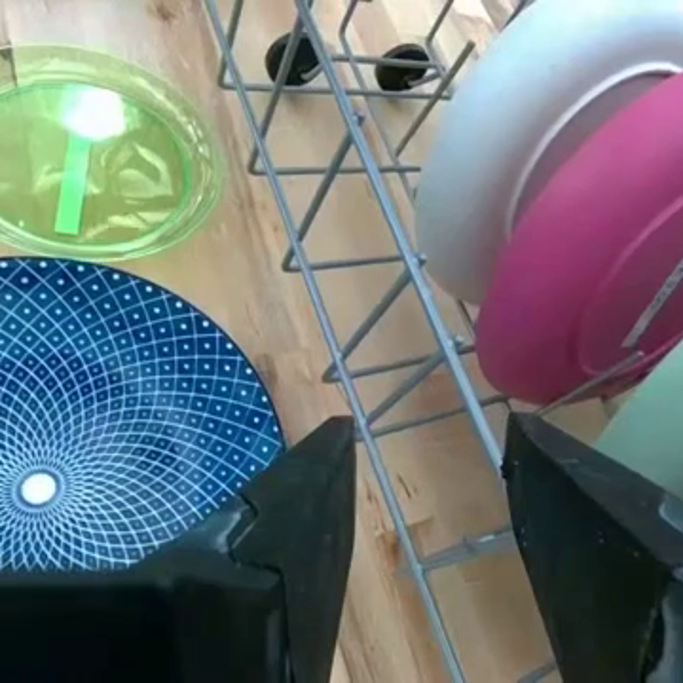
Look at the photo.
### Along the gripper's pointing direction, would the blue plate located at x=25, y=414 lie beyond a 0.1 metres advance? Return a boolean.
true

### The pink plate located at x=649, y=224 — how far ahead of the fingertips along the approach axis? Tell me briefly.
0.161 metres.

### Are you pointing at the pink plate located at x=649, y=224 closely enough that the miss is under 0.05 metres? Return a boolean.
false

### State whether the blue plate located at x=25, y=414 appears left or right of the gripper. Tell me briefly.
Left!

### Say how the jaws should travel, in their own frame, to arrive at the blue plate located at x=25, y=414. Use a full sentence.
Shift 0.171 metres to the left, 0.073 metres down and 0.149 metres forward.

